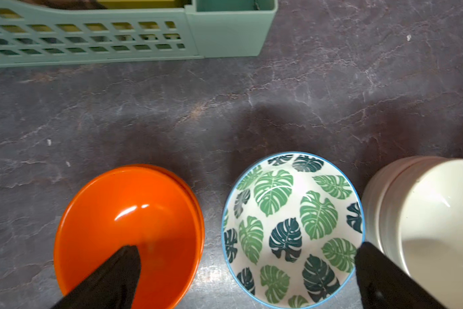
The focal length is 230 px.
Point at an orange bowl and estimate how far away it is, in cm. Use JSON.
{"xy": [136, 205], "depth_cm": 21.1}
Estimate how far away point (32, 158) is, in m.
0.234
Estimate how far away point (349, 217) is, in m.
0.201
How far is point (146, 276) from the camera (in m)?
0.201
